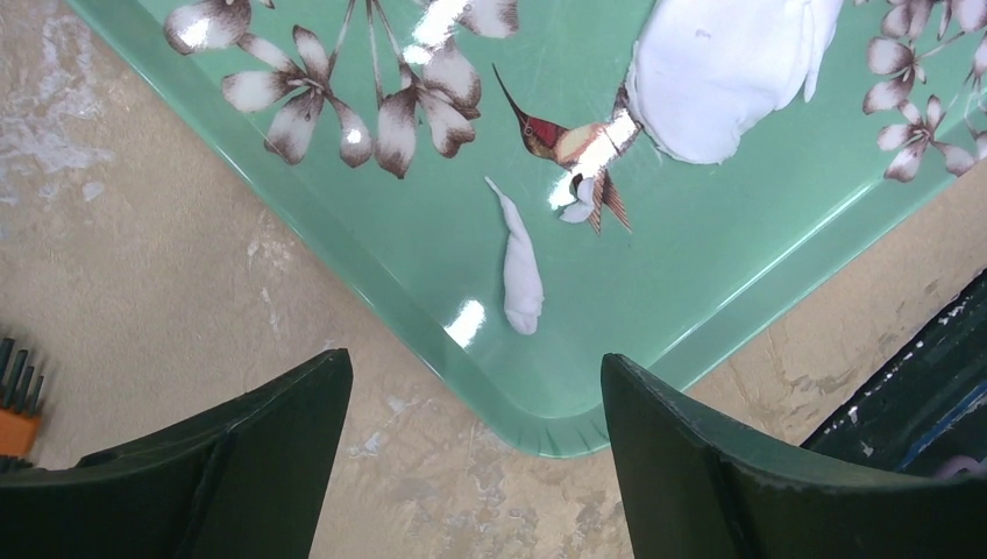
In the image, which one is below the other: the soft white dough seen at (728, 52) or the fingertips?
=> The fingertips
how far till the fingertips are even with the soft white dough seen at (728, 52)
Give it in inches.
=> About 4 in
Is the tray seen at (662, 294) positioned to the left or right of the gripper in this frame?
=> Right
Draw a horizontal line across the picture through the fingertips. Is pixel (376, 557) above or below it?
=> Below
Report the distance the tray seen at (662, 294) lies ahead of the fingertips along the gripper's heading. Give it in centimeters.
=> About 7 cm
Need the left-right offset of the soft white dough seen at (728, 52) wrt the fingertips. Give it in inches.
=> Right 4 in
